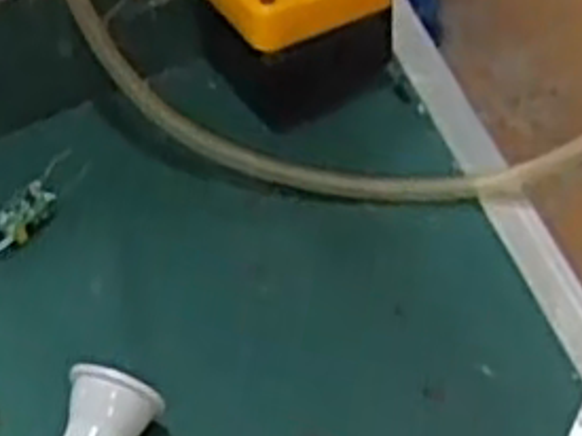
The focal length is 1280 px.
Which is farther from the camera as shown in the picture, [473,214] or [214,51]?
[214,51]

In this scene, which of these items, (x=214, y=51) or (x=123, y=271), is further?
(x=214, y=51)

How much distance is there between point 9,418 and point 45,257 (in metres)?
0.077

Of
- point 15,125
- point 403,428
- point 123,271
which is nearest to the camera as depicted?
point 403,428

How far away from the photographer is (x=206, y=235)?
0.523 metres

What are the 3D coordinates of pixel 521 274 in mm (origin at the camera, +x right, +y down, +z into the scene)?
(90, 22, 502)

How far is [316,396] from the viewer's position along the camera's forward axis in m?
0.466

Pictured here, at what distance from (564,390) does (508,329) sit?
1.23 inches

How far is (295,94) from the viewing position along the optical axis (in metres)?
0.562

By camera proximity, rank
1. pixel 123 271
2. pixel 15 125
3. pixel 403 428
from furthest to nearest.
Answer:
pixel 15 125, pixel 123 271, pixel 403 428

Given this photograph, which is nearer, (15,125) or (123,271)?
(123,271)

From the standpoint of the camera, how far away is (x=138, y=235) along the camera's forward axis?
0.521 metres

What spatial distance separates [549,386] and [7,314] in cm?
20.7

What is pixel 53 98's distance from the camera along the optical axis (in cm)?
57.3

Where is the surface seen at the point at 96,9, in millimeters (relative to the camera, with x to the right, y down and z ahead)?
(-83, -89, 541)

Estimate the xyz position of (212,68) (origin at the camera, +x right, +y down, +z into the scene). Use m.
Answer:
(-0.036, -0.069, 0.588)

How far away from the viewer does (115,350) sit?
0.479m

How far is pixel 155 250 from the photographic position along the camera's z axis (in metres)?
0.515

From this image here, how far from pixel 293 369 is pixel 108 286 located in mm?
81

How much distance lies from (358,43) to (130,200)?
12.3cm

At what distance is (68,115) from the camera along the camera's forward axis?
57.6 centimetres

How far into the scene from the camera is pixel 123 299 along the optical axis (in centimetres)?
49.2

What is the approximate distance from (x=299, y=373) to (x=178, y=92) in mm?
183
